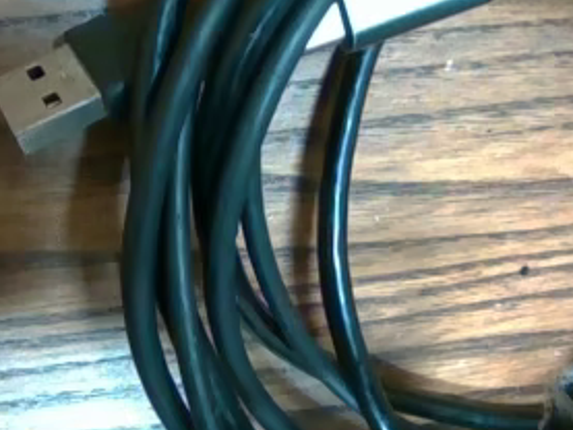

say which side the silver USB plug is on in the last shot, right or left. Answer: Left.
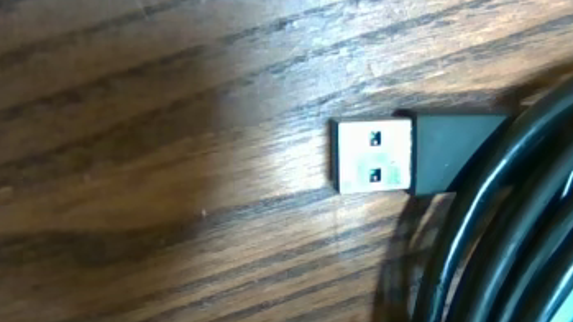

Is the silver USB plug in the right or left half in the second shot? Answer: Right.
